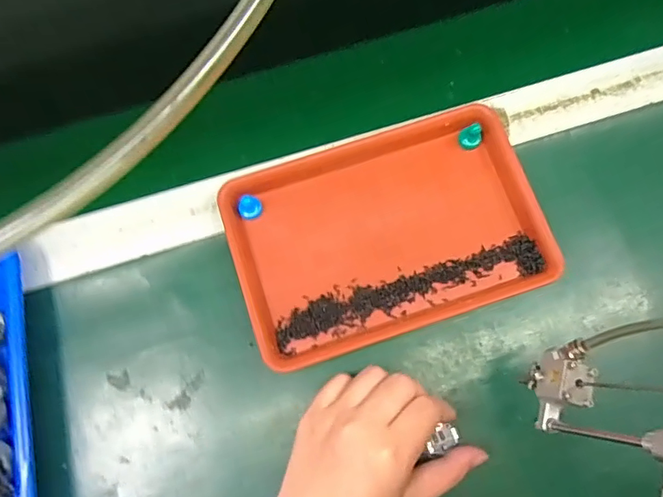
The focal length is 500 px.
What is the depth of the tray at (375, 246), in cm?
39.5
